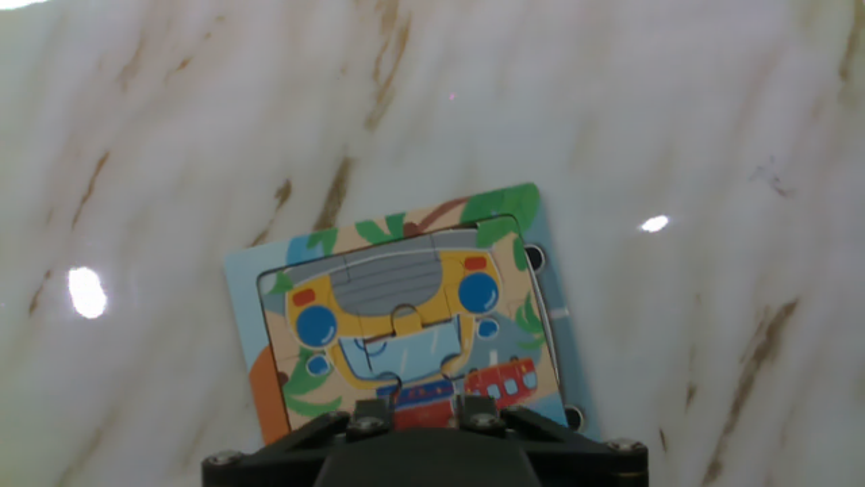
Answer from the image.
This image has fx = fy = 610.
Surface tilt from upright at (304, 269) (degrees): 86 deg
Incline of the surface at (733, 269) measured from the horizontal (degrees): 0 deg
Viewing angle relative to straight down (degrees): 2 deg
